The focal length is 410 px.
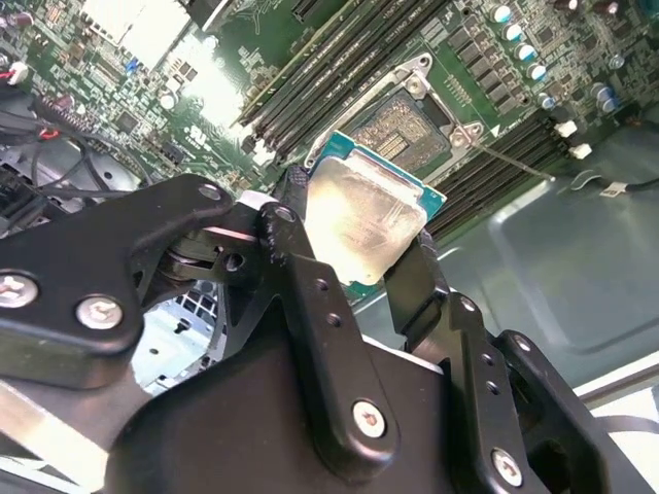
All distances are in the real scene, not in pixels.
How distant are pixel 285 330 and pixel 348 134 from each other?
0.203 meters

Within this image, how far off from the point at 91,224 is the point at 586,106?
282 millimetres

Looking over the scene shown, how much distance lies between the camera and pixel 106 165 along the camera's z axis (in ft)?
0.959

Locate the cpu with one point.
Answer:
(366, 221)

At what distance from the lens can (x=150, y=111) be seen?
0.258m

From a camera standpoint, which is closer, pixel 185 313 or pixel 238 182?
pixel 185 313

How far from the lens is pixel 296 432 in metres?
0.062

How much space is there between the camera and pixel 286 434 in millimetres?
61

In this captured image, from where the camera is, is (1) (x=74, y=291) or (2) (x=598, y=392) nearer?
(1) (x=74, y=291)

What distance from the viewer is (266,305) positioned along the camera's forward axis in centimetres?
9.5

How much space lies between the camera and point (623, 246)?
0.699 ft

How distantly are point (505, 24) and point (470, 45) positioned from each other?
2.2 centimetres

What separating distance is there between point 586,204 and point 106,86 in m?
0.304

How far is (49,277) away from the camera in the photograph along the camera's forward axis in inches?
2.40

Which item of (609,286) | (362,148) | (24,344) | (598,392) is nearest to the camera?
(24,344)

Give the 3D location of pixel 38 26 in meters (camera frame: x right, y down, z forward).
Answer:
(-0.165, -0.125, 0.230)

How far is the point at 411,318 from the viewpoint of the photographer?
0.129m

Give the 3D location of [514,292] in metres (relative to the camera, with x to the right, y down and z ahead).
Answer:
(0.112, 0.029, 0.244)
